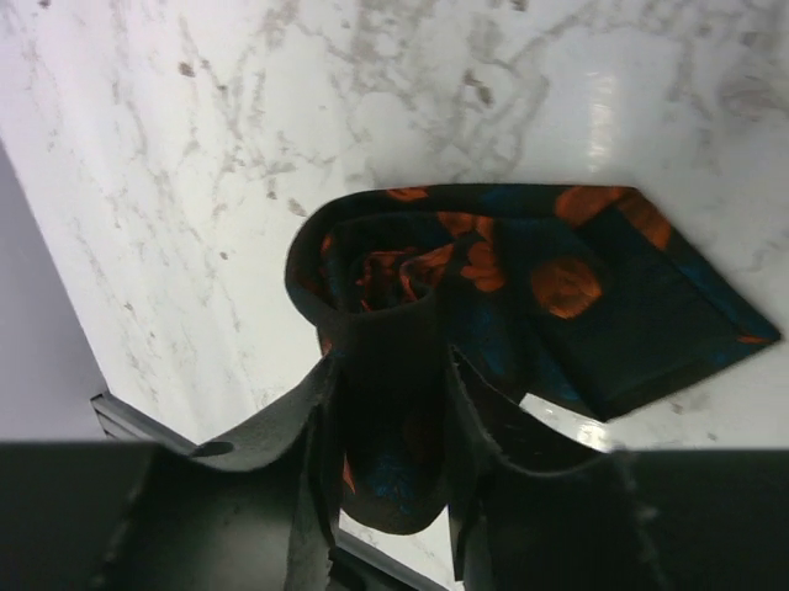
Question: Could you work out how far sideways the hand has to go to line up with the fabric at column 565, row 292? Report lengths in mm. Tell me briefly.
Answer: It comes to 52 millimetres right.

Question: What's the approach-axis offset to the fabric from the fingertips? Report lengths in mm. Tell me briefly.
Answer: The fabric: 14 millimetres.

